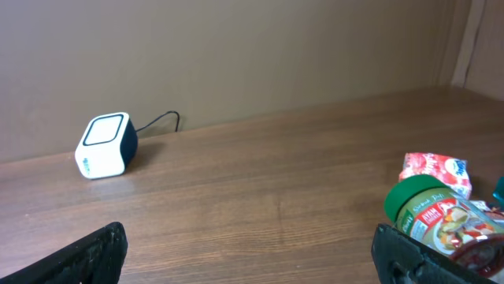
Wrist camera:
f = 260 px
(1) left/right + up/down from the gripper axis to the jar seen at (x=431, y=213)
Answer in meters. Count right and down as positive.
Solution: (+0.160, +0.080)
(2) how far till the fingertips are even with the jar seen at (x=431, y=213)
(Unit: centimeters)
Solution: 10.7
